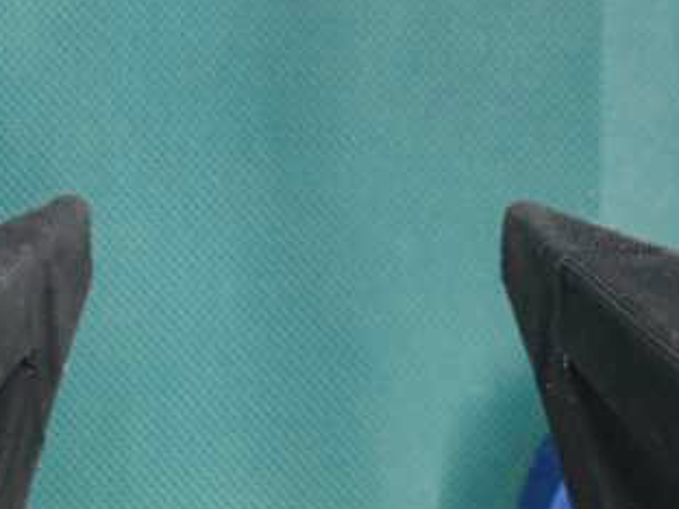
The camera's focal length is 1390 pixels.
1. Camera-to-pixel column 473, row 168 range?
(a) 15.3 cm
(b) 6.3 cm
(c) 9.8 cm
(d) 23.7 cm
(d) 23.7 cm
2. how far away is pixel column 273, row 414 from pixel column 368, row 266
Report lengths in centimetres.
3.0 cm
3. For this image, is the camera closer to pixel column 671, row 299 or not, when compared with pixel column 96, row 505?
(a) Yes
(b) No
(a) Yes
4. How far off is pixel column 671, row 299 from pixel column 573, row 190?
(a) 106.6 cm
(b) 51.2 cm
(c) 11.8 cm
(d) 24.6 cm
(c) 11.8 cm
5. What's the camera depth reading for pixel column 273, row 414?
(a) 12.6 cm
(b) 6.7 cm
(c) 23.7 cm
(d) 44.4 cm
(c) 23.7 cm
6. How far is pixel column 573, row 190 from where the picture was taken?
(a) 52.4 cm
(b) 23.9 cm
(b) 23.9 cm
